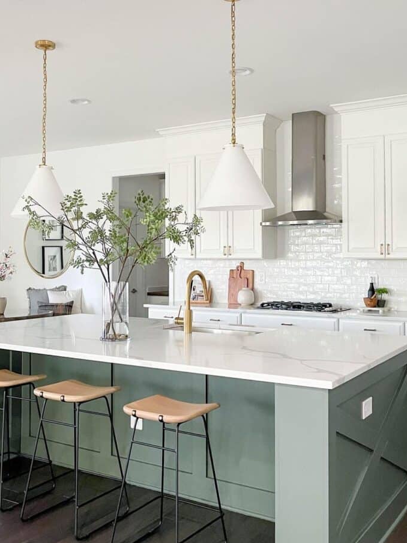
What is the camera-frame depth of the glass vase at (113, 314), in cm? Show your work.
Edge pixels: (115, 281), (115, 340)
True size across the view ≈ 34.3 cm
Size in the image = 340 - 281 = 59 px
Focal length ≈ 600 px
Depth = focal length × true size / size in the image = 600 × 34.3 / 59 = 348.8 cm
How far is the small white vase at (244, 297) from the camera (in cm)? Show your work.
Edge pixels: (246, 287), (246, 307)
True size across the view ≈ 20.3 cm
Size in the image = 307 - 287 = 20 px
Depth = focal length × true size / size in the image = 600 × 20.3 / 20 = 609.0 cm
